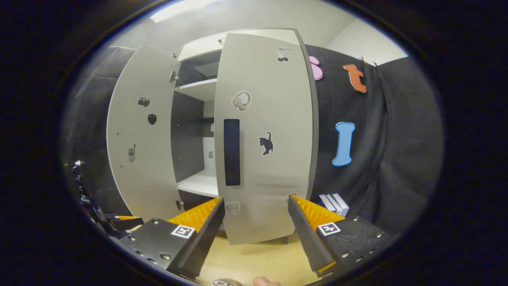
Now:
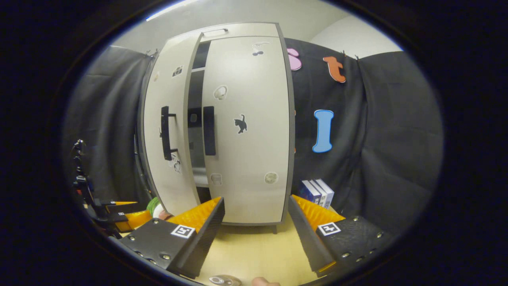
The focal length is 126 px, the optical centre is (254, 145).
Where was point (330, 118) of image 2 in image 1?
[351, 131]
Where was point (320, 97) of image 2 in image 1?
[342, 108]
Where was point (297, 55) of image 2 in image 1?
[317, 64]
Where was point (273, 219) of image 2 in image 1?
[287, 231]
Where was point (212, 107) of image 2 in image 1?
[236, 120]
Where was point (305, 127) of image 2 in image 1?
[326, 141]
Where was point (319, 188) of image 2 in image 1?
[335, 203]
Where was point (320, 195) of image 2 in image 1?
[335, 211]
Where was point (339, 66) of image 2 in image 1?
[360, 74]
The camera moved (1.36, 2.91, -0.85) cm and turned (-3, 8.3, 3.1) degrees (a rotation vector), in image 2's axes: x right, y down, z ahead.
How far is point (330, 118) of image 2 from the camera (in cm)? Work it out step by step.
Same point in image 1: (351, 131)
Lens distortion: too large to triangulate
Depth by eye ≈ 69.8 cm
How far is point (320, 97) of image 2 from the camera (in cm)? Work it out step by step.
Same point in image 1: (342, 108)
Lens distortion: too large to triangulate
Depth by eye ≈ 67.8 cm
